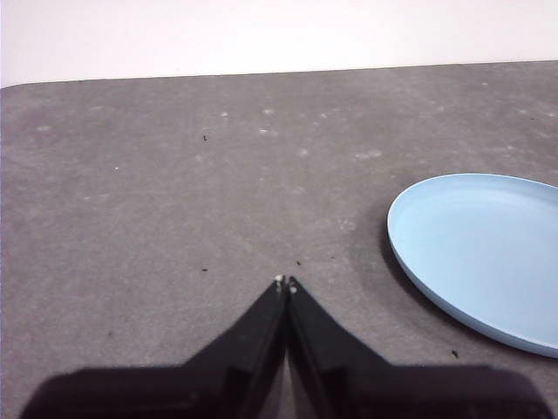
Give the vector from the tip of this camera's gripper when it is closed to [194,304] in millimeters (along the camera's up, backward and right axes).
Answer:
(-39, -146, -64)

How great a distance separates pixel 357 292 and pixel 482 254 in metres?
0.112

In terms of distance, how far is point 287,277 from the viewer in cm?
30.2

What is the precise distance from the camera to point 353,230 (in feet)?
1.153

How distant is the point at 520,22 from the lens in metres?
0.795

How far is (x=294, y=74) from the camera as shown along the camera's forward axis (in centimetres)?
75.3

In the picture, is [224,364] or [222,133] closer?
[224,364]

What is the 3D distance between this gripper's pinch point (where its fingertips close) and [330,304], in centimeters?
15.7

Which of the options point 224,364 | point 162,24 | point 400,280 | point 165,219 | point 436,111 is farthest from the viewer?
point 162,24

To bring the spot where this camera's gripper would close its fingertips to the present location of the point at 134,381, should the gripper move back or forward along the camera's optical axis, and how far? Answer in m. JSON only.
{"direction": "back", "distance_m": 0.078}

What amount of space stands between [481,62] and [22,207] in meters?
0.857

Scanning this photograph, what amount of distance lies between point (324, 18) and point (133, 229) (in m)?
0.565

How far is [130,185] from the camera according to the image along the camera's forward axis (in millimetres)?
410

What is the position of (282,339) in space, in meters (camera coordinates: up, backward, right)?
(-0.037, -0.115, -0.001)

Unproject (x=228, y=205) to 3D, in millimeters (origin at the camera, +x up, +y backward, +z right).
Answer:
(5, -382, -55)

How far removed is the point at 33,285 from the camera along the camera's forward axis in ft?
0.958

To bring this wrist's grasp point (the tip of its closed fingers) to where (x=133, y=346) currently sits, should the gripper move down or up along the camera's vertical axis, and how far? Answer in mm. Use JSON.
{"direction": "down", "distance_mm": 59}

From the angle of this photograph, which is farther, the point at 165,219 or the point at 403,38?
the point at 403,38

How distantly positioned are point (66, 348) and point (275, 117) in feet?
1.353

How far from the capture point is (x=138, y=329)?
26.0 centimetres

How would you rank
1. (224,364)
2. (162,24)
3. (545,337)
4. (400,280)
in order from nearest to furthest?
(224,364) < (545,337) < (400,280) < (162,24)

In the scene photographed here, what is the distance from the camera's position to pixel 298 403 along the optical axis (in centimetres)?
10.2

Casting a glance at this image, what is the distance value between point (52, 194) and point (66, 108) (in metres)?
0.256

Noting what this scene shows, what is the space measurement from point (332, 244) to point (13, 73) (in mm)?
665

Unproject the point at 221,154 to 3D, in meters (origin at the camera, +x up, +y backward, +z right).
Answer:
(0.066, -0.472, -0.077)

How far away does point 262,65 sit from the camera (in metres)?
0.752

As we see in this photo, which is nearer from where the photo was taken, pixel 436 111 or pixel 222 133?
pixel 222 133
